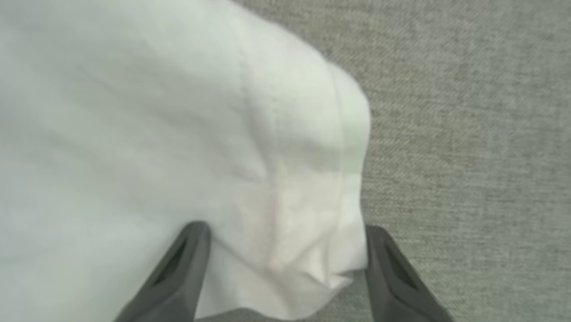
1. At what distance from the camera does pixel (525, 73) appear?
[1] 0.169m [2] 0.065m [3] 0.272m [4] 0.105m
4
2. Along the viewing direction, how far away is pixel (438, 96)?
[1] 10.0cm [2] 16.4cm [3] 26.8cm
1
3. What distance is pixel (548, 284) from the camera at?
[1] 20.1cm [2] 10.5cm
2
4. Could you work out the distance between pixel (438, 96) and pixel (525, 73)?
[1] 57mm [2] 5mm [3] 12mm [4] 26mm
4
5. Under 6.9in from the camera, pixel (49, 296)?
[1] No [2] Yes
2
